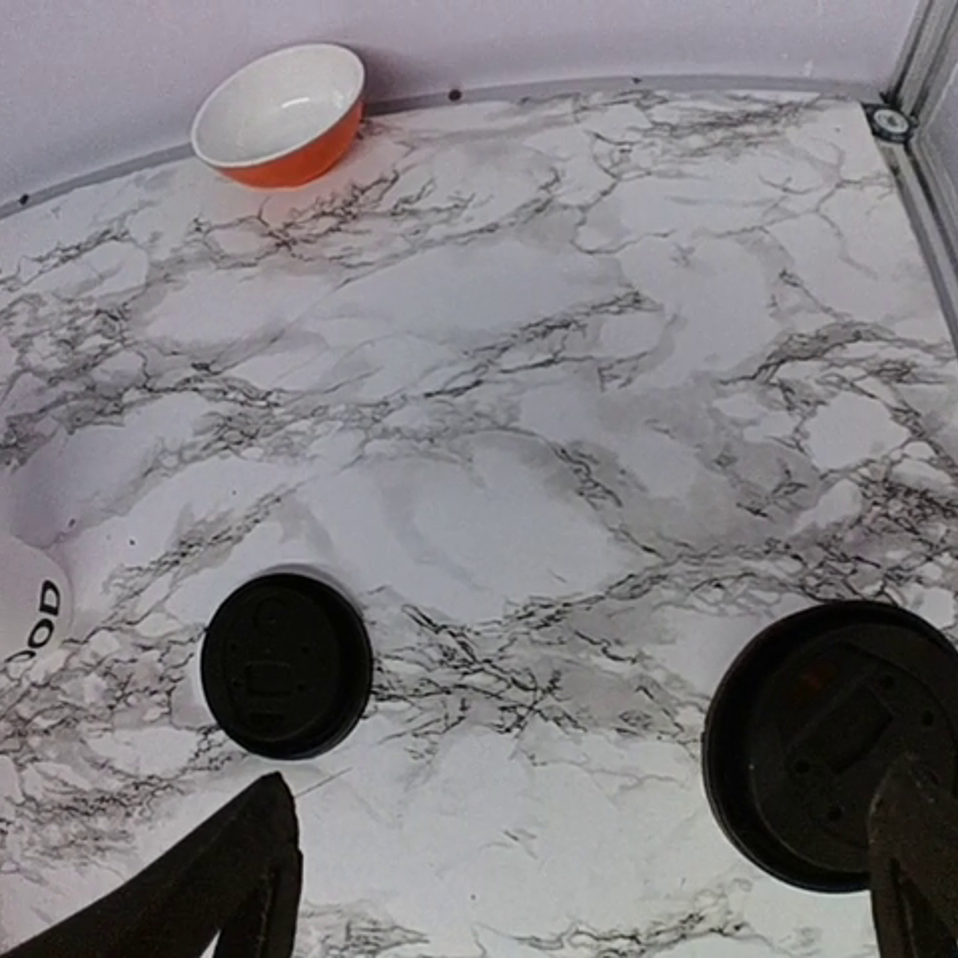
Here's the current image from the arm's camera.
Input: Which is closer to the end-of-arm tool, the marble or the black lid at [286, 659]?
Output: Nearer: the black lid
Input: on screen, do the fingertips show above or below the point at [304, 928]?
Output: The fingertips appear above the point at [304, 928] in the shot.
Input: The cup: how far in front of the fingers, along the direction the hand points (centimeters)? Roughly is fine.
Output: I'd say 15 centimetres.
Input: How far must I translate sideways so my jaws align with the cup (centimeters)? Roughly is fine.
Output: 28 centimetres to the left.
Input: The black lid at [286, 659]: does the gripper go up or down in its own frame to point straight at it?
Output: Shift down.
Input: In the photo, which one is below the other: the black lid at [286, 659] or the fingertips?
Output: In the photo, the fingertips are below the black lid at [286, 659].
